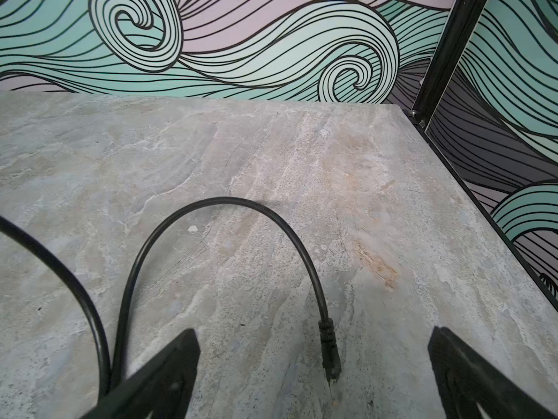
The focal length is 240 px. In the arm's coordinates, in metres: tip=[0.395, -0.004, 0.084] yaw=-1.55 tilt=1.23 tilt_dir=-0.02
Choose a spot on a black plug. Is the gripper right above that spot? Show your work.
Black plug: at (329, 335)
Where the gripper would land: (297, 382)
Offset right in the picture ≈ 0.017 m
Offset up in the picture ≈ 0.019 m
Picture right, in the arm's axes = (cos(yaw), sin(yaw)) = (cos(-1.55), sin(-1.55)) = (0.021, -1.000)
Picture up, in the arm's axes = (-sin(yaw), cos(yaw)) = (1.000, 0.021)
Move = offset right × picture right + offset up × picture up = 0.017 × (0.021, -1.000) + 0.019 × (1.000, 0.021) = (0.019, -0.017) m
Target = tip + move = (0.395, -0.004) + (0.019, -0.017) = (0.414, -0.021) m
Distance to move = √(0.019² + (-0.017)²) = 0.025 m
Lined up (within 0.02 m)? 0.025 ≥ 0.02, so no
